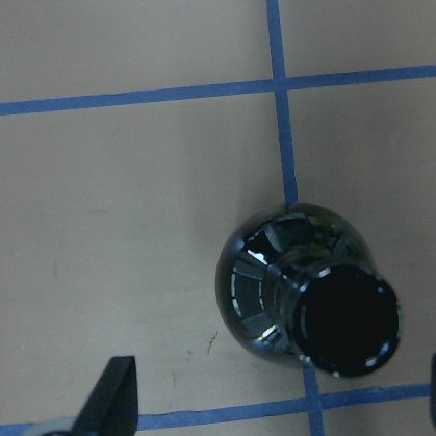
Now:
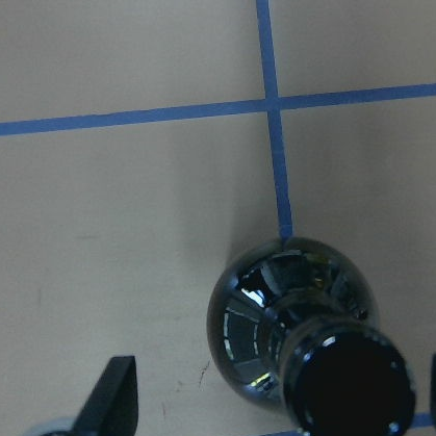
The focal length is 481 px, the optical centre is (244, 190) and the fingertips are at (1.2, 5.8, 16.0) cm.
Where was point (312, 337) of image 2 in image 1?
[308, 272]
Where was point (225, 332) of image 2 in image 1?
[233, 292]
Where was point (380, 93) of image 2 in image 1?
[385, 73]
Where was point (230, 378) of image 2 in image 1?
[239, 335]
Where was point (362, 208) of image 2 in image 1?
[366, 186]
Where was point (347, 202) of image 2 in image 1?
[351, 179]
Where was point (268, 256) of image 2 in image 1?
[273, 219]
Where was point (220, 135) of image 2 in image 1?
[228, 114]
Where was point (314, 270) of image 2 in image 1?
[317, 232]
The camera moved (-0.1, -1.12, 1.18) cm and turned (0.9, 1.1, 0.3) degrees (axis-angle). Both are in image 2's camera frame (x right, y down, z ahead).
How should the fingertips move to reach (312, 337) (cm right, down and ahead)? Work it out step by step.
In image 1: (308, 272)
Lens distortion: small
Corrected for the turn = (308, 272) rotated by (-0.9, -1.1, -0.3) degrees = (299, 279)
Disparity in y = 279 - 337 = -58 px
Pixels from centre = 279 - 190 = 89 px
Depth = (focal length * move down - pixels from centre * move ahead) / disparity = (481 * (-1.12) - 89 * 1.18) / (-58) = (-538.72 - 105.02) / (-58) = -643.74 / (-58) = 11.1 cm
Right of the camera = (x - centre x) * depth / focal length = (312 - 244) * 11.1 / 481 = 1.6 cm
Down from the camera = (y - centre y) * depth / focal length = (337 - 190) * 11.1 / 481 = 3.4 cm
From the fingertips = (right, down, depth) - fingertips = (1.6, 3.4, 11.1) - (1.2, 5.8, 16.0) = (0.4, -2.4, -4.9) cm
Would the fingertips close on that exact spot? no
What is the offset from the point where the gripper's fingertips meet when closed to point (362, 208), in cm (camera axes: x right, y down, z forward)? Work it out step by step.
In image 1: (366, 186)
Lens distortion: small
Corrected for the turn = (366, 186) rotated by (-0.9, -1.1, -0.3) degrees = (356, 193)
Disparity in y = 193 - 208 = -15 px
Pixels from centre = 193 - 190 = 3 px
Depth = (focal length * move down - pixels from centre * move ahead) / disparity = (481 * (-1.12) - 3 * 1.18) / (-15) = (-538.72 - 3.54) / (-15) = -542.26 / (-15) = 36.2 cm
Right of the camera = (x - centre x) * depth / focal length = (362 - 244) * 36.2 / 481 = 8.9 cm
Down from the camera = (y - centre y) * depth / focal length = (208 - 190) * 36.2 / 481 = 1.4 cm
From the fingertips = (right, down, depth) - fingertips = (8.9, 1.4, 36.2) - (1.2, 5.8, 16.0) = (7.7, -4.4, 20.2) cm
Would the fingertips close on that exact spot? no
